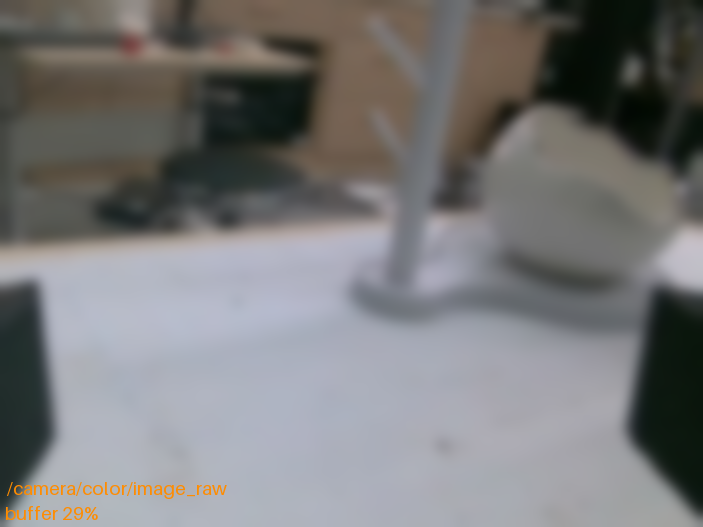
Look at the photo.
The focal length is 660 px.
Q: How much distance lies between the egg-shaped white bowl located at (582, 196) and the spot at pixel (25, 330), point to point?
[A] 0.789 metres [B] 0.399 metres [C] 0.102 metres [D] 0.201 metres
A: B
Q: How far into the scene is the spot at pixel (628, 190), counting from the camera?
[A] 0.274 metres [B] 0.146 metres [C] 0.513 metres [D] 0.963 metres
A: C
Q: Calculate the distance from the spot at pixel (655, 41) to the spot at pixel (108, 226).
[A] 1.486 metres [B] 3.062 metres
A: B
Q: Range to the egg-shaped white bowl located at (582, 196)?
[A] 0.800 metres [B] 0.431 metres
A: B
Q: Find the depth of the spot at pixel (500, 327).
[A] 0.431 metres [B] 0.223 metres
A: A
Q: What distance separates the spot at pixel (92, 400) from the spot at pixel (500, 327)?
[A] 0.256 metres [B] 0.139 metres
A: A
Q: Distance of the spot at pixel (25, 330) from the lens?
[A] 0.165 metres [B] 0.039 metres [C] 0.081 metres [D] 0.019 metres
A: C
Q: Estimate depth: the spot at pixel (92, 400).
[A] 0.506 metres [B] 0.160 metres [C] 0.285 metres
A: C
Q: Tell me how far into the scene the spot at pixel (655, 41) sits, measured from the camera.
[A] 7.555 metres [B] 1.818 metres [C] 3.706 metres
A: C
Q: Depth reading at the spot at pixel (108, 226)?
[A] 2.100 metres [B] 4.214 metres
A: A
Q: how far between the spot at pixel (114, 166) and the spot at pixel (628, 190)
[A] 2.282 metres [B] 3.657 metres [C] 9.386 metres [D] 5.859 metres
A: A
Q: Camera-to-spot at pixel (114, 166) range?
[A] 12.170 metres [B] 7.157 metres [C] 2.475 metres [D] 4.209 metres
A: C
